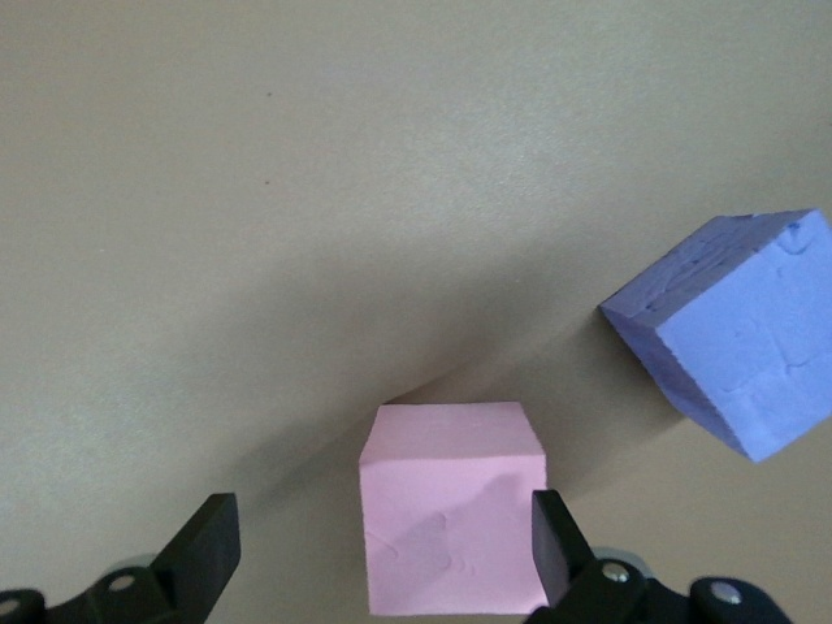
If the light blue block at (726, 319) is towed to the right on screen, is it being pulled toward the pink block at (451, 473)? no
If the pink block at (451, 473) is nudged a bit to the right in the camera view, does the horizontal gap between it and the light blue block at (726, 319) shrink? yes
